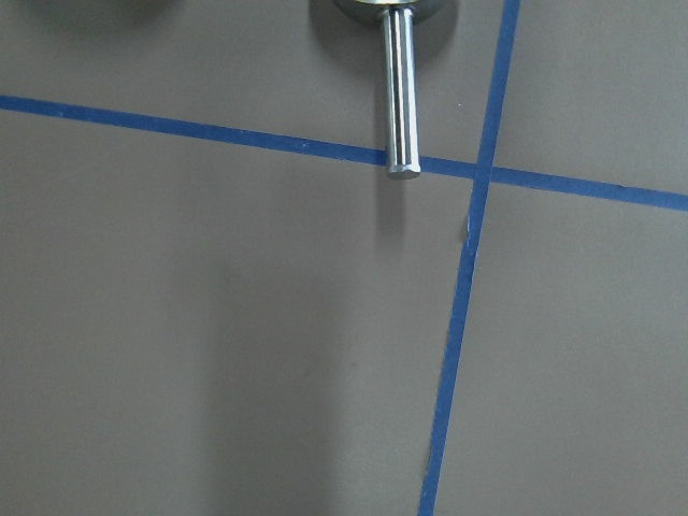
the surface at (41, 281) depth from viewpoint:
34.4cm.
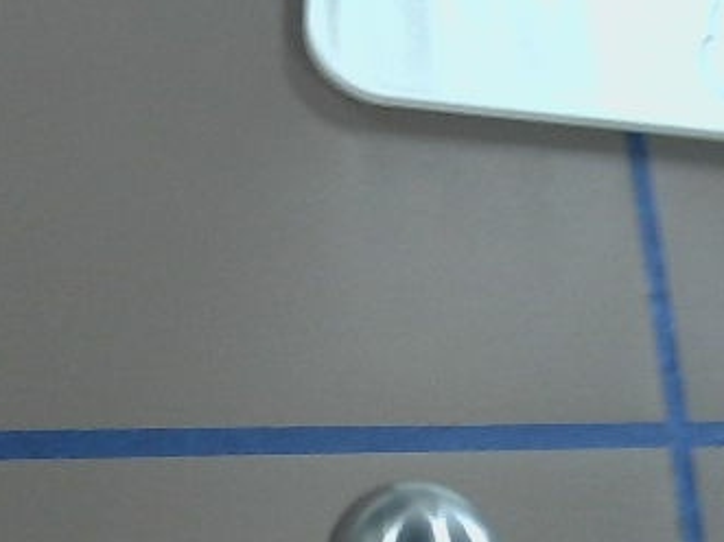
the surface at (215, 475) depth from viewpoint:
33.9cm.
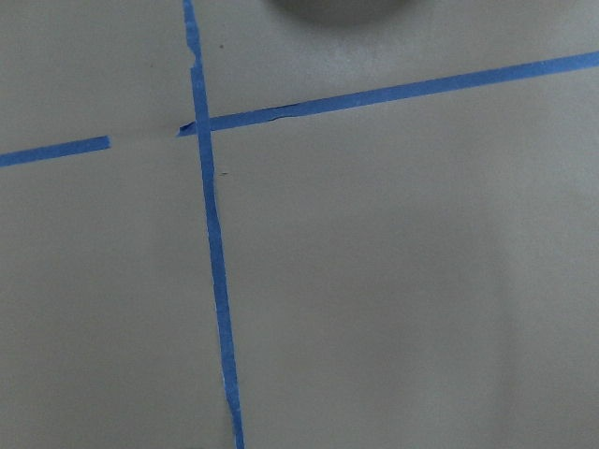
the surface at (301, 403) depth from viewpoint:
29.3cm.
